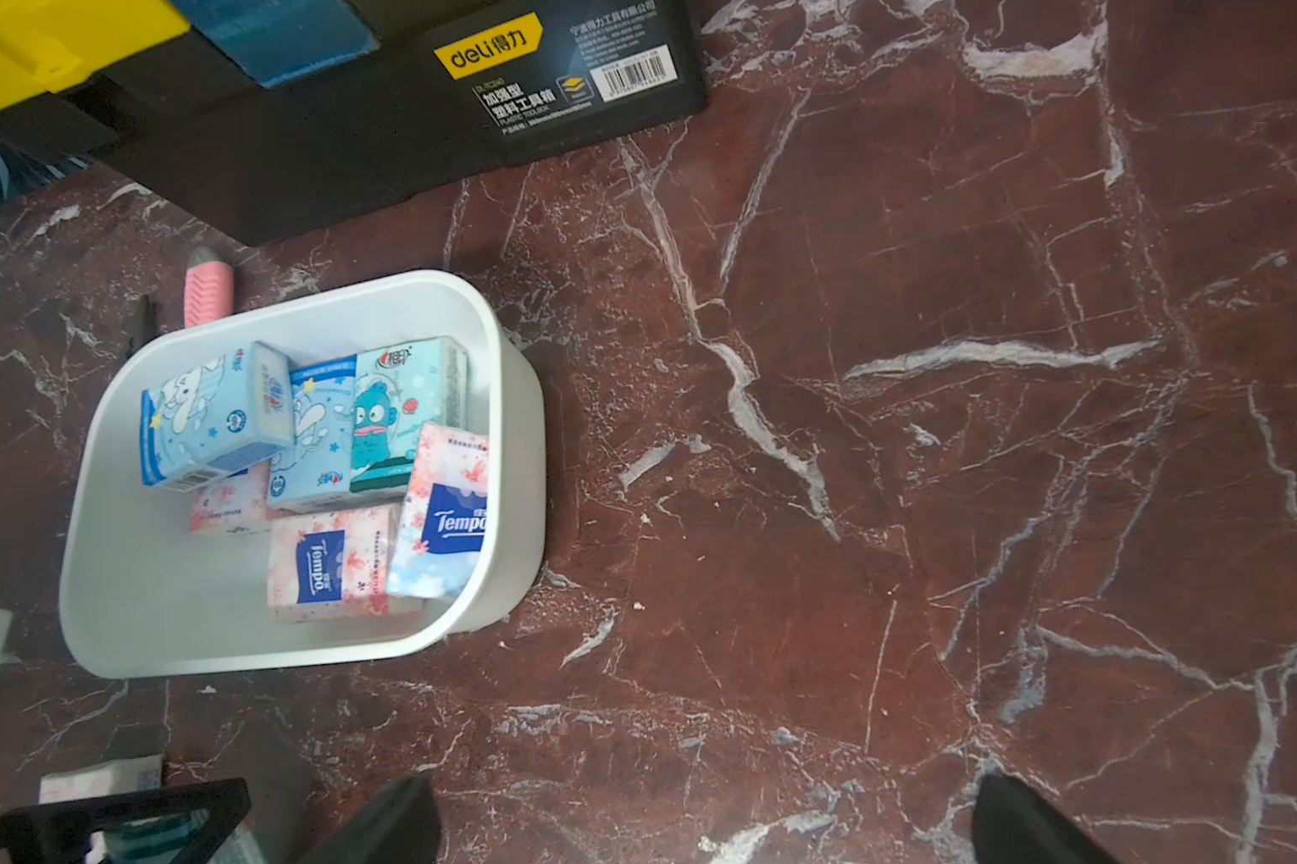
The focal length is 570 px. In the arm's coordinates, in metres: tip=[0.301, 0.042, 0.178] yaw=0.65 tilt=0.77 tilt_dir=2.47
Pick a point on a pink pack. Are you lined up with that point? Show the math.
Pink pack: pixel (329, 567)
Where the gripper would land if lowered straight down: (792, 715)
Gap right in the image ~ -0.227 m
Gap up in the image ~ 0.060 m
Image right, in the arm's axes = (cos(yaw), sin(yaw)) = (cos(0.65), sin(0.65)) = (0.796, 0.605)
Image up, in the arm's axes = (-sin(yaw), cos(yaw)) = (-0.605, 0.796)
Move = gap right * image right + gap up * image up = -0.227 * (0.796, 0.605) + 0.060 * (-0.605, 0.796) = (-0.217, -0.090) m
Goal = tip + move = (0.301, 0.042) + (-0.217, -0.090) = (0.084, -0.048) m
Distance to move = sqrt((-0.217)**2 + (-0.090)**2) = 0.235 m
Lined up (within 0.02 m)? 0.235 >= 0.02, so no
